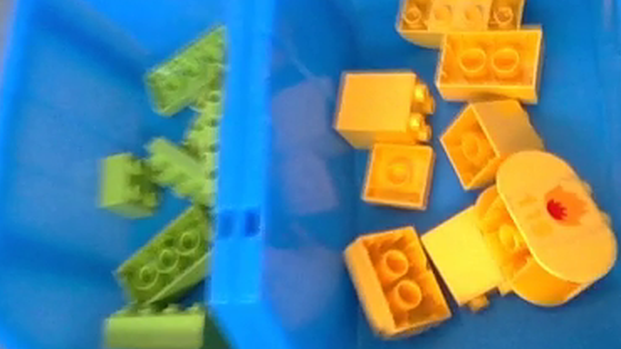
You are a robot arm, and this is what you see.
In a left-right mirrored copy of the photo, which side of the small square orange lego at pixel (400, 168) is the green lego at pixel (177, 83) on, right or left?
right
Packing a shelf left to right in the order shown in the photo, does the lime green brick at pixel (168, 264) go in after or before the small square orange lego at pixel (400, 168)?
before
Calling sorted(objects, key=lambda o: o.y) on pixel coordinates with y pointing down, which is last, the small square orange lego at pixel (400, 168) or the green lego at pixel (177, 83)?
the small square orange lego
